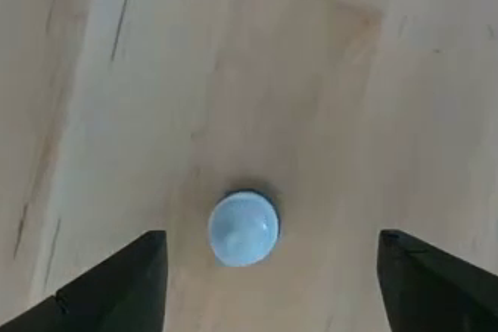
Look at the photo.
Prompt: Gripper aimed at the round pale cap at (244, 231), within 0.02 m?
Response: yes

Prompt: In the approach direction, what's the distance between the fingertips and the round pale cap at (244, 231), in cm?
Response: 0.6

